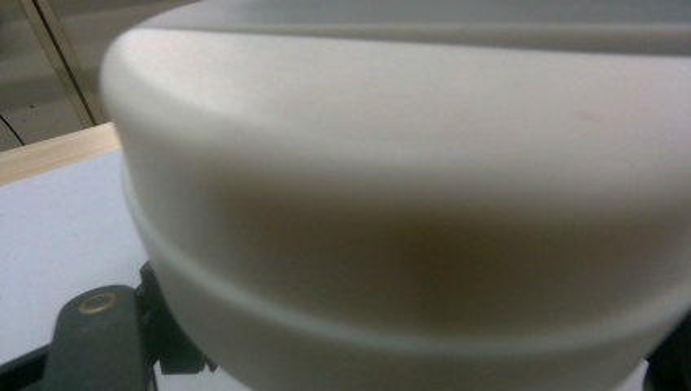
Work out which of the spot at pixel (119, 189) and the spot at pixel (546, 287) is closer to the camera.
spot at pixel (546, 287)
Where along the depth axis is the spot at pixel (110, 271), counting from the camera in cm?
15.6
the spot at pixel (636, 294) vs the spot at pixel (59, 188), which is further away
spot at pixel (59, 188)
